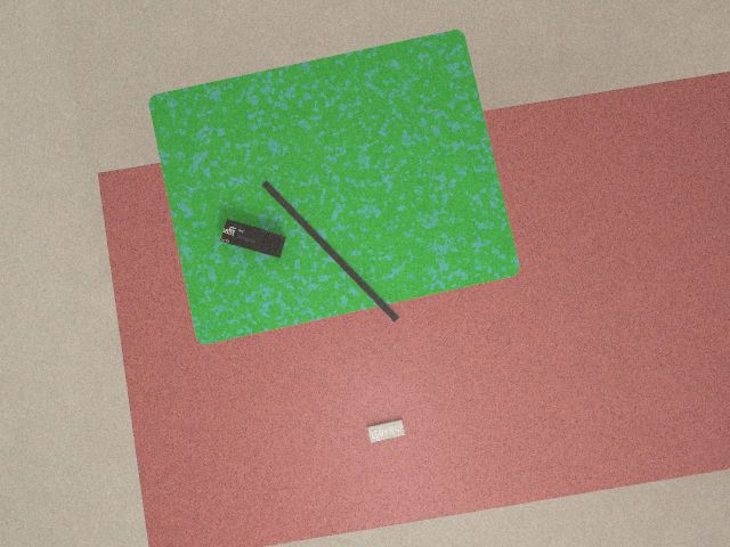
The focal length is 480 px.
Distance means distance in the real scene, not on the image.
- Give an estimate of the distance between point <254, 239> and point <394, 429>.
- 34.0 cm
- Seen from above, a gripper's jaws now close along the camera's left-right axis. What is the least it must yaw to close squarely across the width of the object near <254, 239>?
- 73 degrees
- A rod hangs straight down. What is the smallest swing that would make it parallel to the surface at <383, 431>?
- 89 degrees
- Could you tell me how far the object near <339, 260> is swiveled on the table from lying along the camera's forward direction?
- 44 degrees
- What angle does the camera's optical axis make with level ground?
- 87 degrees
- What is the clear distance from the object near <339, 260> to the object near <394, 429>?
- 14.1 cm
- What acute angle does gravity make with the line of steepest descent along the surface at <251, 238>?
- 90 degrees
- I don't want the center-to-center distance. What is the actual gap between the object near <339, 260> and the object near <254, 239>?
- 2.8 cm
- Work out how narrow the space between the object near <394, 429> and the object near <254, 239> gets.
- 28.0 cm
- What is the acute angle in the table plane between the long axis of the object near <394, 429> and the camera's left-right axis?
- 13 degrees
